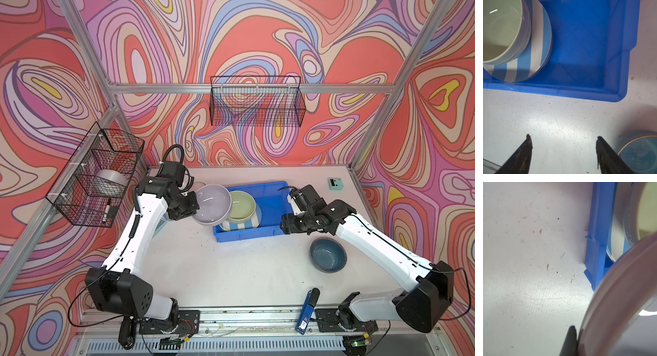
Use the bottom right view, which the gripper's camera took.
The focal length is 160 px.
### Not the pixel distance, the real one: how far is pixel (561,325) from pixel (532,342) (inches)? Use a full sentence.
A string stretched from pixel (561,325) to pixel (532,342) would measure 2.5 inches.

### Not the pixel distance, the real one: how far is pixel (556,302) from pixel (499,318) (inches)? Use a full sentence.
A string stretched from pixel (556,302) to pixel (499,318) would measure 4.1 inches.

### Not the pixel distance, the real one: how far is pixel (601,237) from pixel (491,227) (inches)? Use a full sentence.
A string stretched from pixel (601,237) to pixel (491,227) would measure 7.2 inches.

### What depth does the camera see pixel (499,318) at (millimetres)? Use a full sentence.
The camera is separated from pixel (499,318) by 318 millimetres.

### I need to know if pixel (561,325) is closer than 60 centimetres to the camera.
yes

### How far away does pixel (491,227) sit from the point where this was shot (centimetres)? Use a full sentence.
Relative to the camera, pixel (491,227) sits at a depth of 26.4 centimetres.

